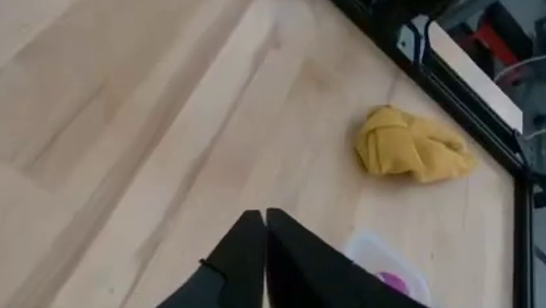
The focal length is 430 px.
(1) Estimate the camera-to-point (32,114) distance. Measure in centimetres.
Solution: Close to 31.8 centimetres.
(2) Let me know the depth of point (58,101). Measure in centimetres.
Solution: About 33.5 centimetres from the camera.
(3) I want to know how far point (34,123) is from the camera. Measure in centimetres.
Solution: Point (34,123) sits about 31.7 centimetres away.
